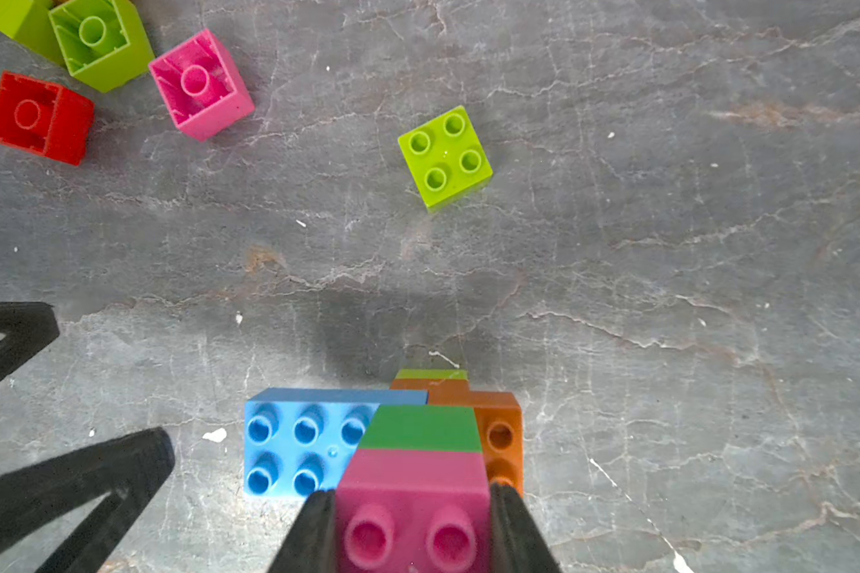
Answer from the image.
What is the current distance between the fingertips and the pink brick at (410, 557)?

around 1.2 cm

